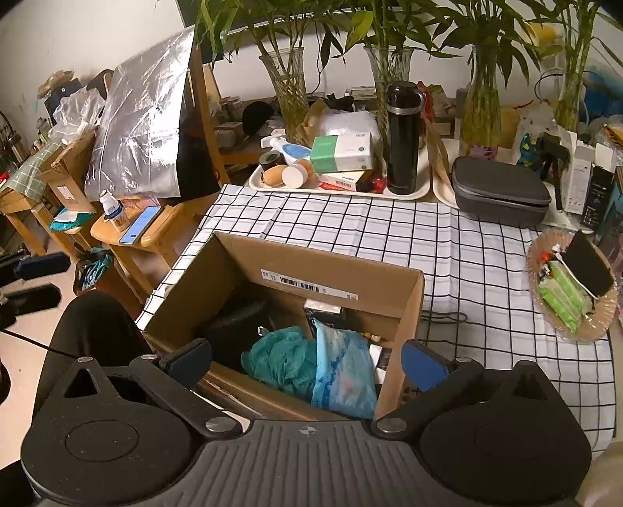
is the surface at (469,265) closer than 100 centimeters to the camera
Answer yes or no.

Yes

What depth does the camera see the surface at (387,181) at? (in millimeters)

~606 millimeters

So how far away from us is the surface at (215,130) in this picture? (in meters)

~1.076 meters

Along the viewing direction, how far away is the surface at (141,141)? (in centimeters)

~70.6 centimeters

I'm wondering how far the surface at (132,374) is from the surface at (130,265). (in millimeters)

~1160 millimeters

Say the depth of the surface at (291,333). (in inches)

~13.1 inches

